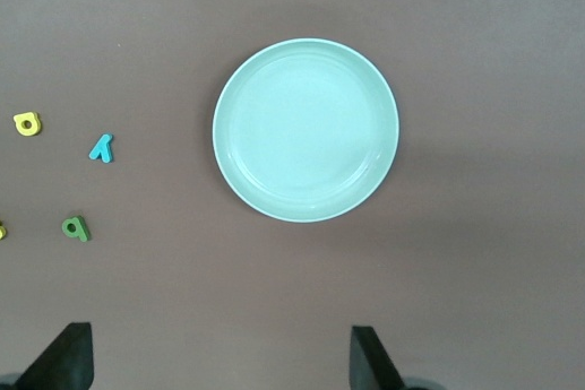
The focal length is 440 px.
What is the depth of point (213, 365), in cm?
57.9
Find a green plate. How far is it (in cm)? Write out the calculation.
Position in the image: (307, 130)
Edge pixels: (213, 130), (398, 130)
Size in the image = 398 - 213 = 185 px
Real size: about 19.8 cm
Distance = focal length * real size / size in the image = 440 * 19.8 / 185 = 47.1 cm
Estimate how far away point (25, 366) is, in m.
0.584
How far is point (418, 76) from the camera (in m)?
0.474
